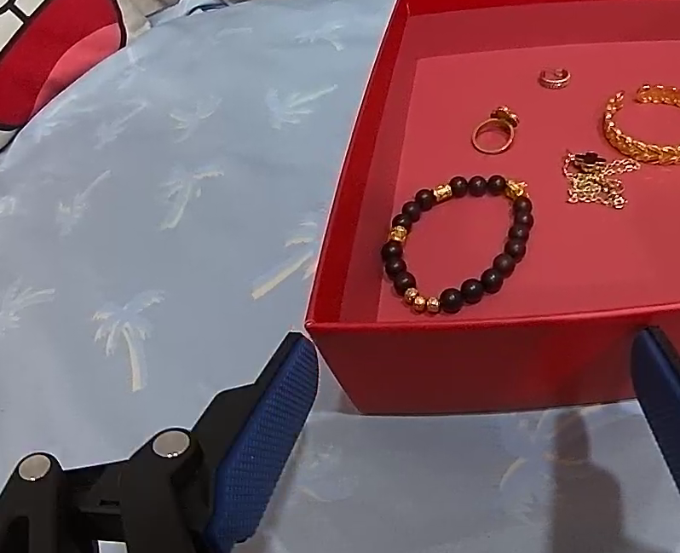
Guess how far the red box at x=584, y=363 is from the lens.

Approximately 12.2 cm.

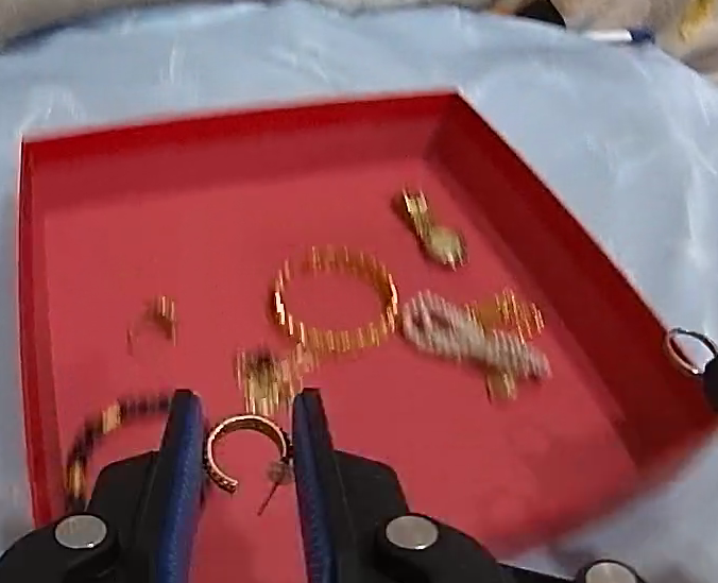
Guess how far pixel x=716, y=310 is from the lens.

Approximately 34.2 cm.

